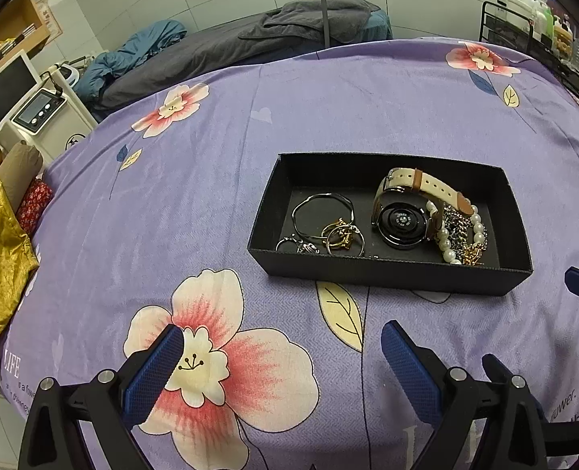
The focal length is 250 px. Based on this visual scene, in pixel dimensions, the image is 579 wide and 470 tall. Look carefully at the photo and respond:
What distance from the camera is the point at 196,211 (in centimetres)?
24.2

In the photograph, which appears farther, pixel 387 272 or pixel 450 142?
pixel 450 142

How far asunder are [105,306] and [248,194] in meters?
0.195

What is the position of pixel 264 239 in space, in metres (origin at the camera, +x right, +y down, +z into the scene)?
(-0.019, 0.003, 0.181)

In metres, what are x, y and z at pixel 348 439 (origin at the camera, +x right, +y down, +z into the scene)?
(0.039, 0.128, 0.113)

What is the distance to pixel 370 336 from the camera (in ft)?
0.493

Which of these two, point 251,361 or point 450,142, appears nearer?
point 251,361

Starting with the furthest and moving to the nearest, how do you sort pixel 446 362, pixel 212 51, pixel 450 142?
pixel 212 51, pixel 450 142, pixel 446 362

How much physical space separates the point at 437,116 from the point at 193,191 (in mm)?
306

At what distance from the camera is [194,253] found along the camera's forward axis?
0.215 meters

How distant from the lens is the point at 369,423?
0.384 ft

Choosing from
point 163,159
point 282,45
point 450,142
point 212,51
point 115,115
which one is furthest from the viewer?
point 212,51

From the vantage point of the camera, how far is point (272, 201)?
0.193m

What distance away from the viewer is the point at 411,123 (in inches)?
9.57

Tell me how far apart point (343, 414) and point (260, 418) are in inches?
2.16

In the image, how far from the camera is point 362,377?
136 mm

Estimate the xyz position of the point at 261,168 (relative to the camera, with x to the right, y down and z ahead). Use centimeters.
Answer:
(-2.9, -7.1, 25.5)

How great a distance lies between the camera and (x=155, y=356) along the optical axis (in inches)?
2.87

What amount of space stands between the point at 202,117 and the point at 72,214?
28.2cm

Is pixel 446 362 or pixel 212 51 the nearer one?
pixel 446 362

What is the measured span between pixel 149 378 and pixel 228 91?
1.462 ft

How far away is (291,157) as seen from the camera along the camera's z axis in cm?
20.2

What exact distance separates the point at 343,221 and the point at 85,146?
0.669 metres
